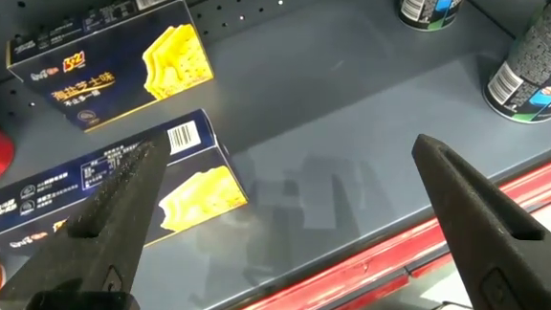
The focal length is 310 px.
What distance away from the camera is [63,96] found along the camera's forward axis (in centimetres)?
30.6

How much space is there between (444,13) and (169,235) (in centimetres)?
36.0

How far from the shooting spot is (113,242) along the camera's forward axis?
7.9cm

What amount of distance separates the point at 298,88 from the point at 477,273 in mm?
282

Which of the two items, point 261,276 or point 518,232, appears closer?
point 518,232

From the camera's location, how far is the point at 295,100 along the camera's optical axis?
0.342 meters

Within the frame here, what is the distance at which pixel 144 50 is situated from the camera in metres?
0.304

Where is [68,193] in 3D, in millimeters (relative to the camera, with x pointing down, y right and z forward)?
(24, -127, 192)

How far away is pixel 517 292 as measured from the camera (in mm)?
75

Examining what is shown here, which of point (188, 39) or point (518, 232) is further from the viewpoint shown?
point (188, 39)

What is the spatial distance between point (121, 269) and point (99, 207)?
0.058 ft

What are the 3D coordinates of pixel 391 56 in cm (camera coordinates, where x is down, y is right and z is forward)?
(-10.8, 12.9, 35.8)

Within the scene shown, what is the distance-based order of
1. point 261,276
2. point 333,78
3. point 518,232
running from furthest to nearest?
point 333,78 > point 261,276 > point 518,232

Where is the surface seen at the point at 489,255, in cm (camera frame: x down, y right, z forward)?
(2.7, 5.7, 8.5)

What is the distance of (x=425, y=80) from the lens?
1.107 feet

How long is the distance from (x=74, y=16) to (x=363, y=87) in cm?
29.9

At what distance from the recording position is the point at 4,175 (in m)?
0.330

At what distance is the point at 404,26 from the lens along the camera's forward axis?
0.378 meters

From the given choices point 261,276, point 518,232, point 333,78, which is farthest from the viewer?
point 333,78

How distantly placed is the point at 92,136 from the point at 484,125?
1.321 ft

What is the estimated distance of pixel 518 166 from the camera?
0.284 metres

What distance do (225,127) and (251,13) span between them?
0.154 meters
